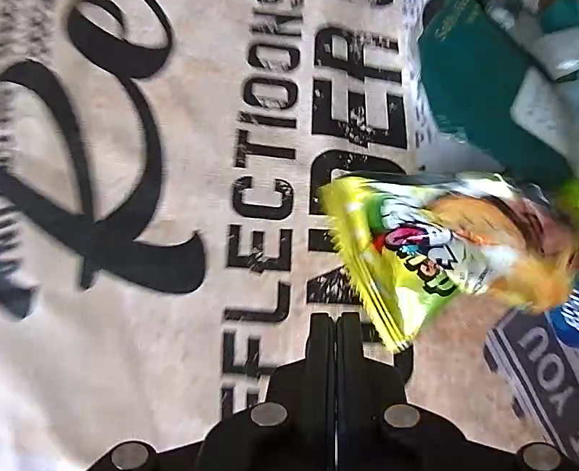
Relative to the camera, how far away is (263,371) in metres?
0.151

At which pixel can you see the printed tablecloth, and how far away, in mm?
(46, 153), 155 mm

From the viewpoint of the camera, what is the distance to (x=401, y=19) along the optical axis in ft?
0.655

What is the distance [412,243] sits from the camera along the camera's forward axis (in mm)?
127

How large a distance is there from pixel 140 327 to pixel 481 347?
0.131 m

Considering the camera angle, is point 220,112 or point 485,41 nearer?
point 485,41

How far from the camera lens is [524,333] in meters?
0.170

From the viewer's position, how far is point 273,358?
0.153 meters

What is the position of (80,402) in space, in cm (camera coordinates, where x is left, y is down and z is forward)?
(7.5, 5.9, 13.8)

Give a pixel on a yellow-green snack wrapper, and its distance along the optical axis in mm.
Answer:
(463, 248), 120 mm

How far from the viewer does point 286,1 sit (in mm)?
190

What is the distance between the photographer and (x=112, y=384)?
0.141 meters

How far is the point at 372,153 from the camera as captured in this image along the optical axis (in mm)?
178

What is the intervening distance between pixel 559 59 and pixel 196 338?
17.9cm

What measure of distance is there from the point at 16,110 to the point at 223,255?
0.355 ft

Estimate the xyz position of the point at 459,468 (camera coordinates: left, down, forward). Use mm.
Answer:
(-27, 39, 63)

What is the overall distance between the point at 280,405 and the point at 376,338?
0.078 m

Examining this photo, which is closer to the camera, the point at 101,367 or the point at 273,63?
the point at 101,367

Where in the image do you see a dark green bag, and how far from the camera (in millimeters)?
[488, 88], 130 millimeters

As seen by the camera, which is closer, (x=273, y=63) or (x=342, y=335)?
(x=342, y=335)
